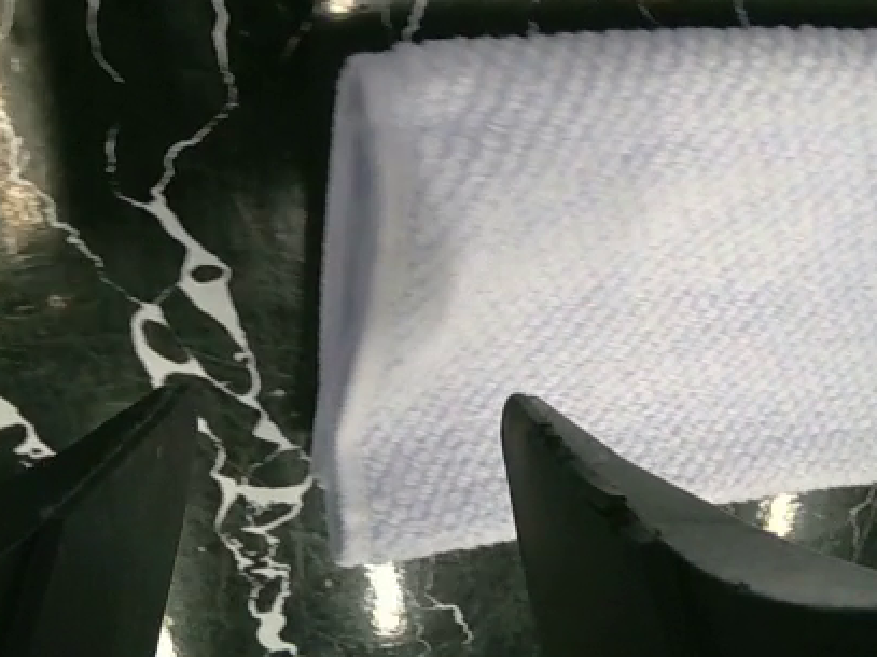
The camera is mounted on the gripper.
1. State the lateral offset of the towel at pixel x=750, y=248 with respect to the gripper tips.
Right 92 mm
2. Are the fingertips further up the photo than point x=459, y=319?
No
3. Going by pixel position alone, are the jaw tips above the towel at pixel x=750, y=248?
No
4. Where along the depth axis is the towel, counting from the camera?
193 mm
